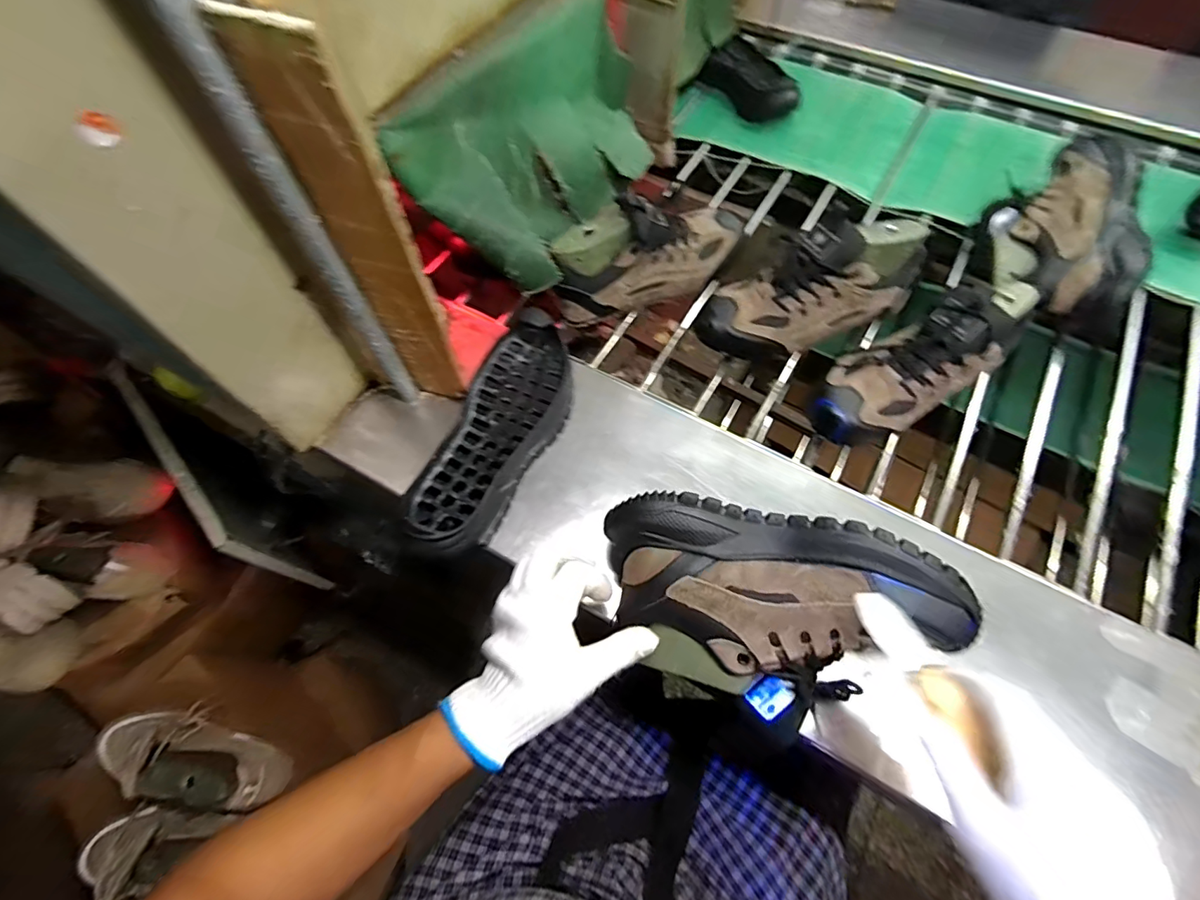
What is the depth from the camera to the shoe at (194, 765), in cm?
66.5
